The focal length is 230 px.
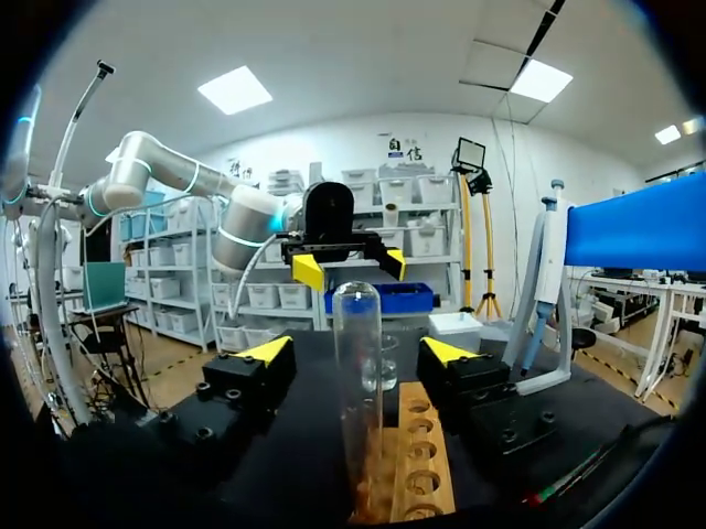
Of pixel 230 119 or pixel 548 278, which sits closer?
pixel 548 278

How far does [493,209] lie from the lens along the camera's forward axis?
2152 millimetres

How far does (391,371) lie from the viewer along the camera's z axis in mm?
345

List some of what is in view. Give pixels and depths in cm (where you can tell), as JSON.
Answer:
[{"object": "wooden rack", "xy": [410, 464]}, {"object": "beaker", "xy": [383, 357]}, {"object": "pipette", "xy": [539, 277], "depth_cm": 19.6}]

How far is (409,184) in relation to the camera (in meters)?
1.795

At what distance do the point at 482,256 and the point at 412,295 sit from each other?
1.013 m

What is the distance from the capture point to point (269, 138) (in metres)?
2.499

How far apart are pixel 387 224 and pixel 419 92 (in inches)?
60.26

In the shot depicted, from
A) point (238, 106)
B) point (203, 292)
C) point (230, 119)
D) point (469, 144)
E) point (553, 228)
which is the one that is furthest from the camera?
point (203, 292)

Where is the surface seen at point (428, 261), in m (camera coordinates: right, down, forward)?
(0.545, 0.028, 1.741)

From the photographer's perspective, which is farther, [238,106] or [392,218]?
[238,106]

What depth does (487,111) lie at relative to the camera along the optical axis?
2.045m

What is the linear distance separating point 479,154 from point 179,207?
3.100 m

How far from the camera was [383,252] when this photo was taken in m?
0.279

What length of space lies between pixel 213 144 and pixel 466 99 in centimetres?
327.9

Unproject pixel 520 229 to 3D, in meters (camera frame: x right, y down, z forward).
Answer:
(1.806, -0.315, 2.124)

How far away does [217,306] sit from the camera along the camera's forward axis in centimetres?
200.2

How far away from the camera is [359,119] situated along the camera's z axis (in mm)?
2351
